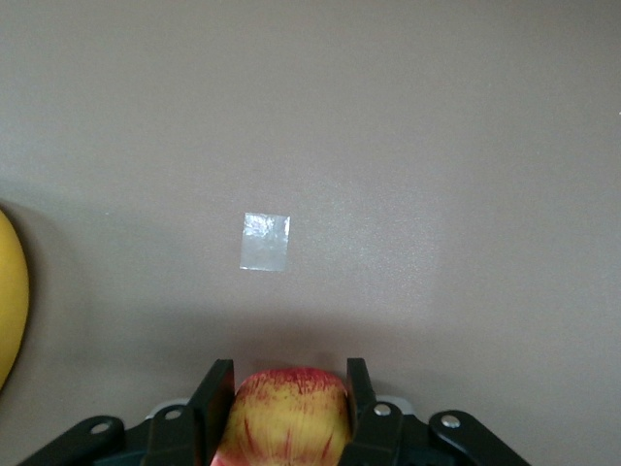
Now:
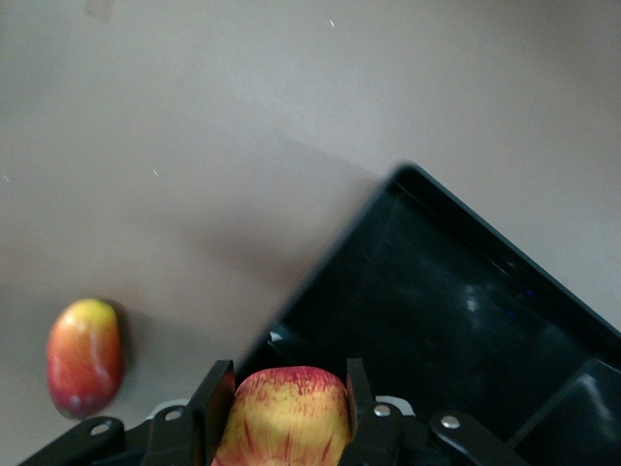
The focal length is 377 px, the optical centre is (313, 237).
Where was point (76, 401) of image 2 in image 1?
out of view
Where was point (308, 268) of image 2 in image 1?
out of view
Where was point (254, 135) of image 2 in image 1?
[592, 403]
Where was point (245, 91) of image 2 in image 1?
[551, 328]
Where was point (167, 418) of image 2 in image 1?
on the gripper
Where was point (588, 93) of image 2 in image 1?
out of view
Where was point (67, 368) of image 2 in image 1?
out of view
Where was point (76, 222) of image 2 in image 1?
out of view
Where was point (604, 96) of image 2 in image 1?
out of view
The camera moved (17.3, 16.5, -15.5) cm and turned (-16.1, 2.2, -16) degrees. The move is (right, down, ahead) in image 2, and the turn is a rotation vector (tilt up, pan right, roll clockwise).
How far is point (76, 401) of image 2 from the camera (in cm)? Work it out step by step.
In image 1: out of view, so can't triangulate
Depth by eye ≈ 36.2 cm
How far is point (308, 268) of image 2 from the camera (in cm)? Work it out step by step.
In image 1: out of view, so can't triangulate
Depth by eye ≈ 40.0 cm
